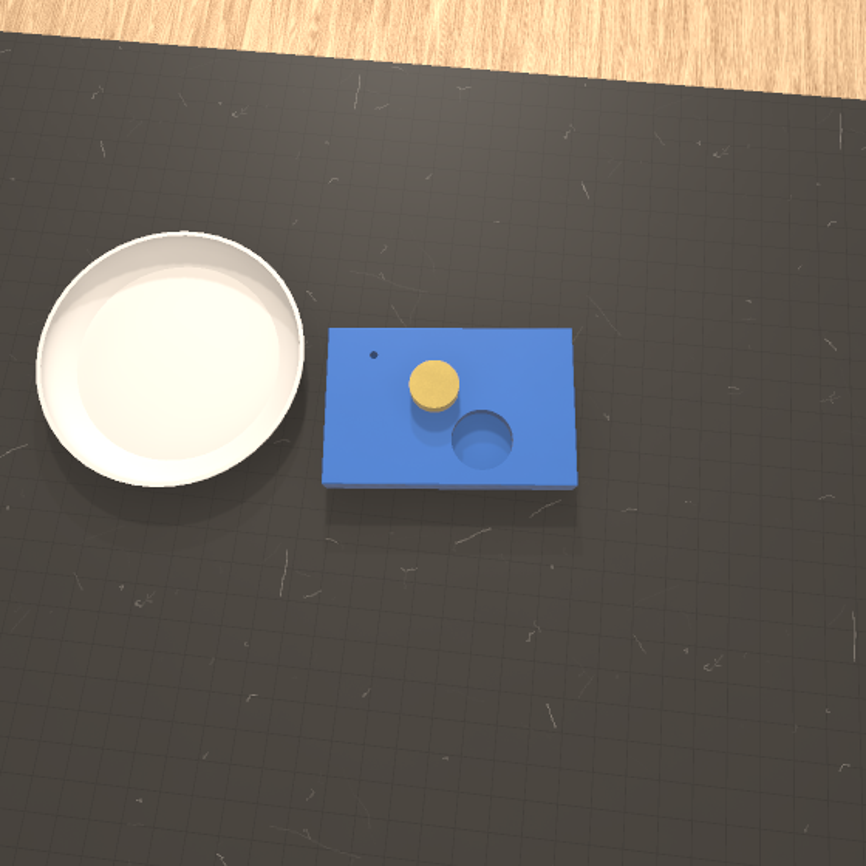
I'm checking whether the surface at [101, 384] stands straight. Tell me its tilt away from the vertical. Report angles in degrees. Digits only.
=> 90
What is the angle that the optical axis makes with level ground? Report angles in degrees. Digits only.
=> 77
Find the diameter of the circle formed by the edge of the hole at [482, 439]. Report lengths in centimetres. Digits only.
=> 3
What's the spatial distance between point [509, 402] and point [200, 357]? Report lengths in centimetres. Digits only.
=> 18
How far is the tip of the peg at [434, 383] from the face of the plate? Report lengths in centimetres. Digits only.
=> 1
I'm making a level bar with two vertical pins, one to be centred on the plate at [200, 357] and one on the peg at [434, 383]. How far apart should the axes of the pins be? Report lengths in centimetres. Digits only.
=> 15
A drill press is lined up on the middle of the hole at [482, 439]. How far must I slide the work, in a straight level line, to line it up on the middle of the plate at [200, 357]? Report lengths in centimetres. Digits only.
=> 19
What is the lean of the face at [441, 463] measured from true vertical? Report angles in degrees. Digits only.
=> 90
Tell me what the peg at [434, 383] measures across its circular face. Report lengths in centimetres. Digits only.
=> 3
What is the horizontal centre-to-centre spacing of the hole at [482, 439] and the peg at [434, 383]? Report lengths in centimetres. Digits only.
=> 4
